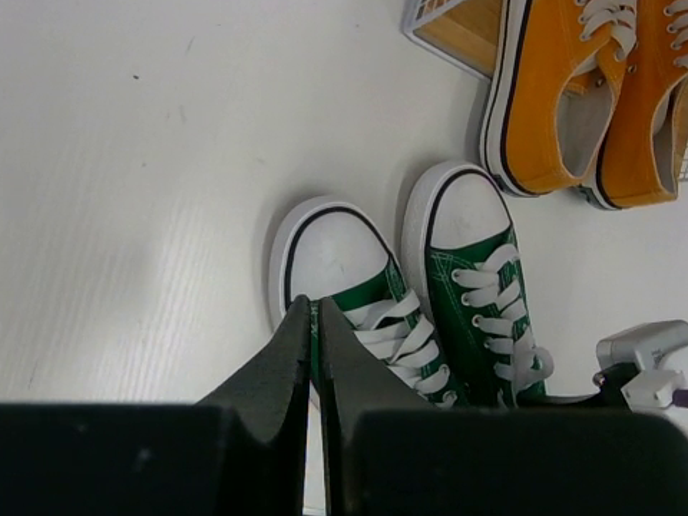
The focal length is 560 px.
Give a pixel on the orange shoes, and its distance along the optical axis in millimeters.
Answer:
[589, 56], 369 millimeters

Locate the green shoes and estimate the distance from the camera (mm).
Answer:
(403,307), 349 mm

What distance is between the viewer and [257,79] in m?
0.36

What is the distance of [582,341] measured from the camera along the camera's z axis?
48.5cm

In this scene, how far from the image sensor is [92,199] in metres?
0.32

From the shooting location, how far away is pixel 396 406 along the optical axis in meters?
0.08

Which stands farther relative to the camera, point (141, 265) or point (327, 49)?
point (327, 49)

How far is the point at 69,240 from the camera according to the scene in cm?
32.0

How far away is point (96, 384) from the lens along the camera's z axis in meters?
0.33

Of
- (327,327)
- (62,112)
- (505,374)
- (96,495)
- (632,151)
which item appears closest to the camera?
(96,495)

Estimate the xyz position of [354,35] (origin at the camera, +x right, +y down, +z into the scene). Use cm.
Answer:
(0.7, -15.5, 38.7)

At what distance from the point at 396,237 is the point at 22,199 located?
24.1cm

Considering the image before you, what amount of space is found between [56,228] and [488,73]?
320 millimetres

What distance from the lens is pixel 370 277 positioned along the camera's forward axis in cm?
35.2

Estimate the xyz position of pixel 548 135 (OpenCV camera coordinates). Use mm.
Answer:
(132, -79, 366)

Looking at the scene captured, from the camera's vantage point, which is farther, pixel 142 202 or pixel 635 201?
pixel 635 201

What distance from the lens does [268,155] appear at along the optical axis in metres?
0.37

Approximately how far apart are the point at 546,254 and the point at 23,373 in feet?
1.26
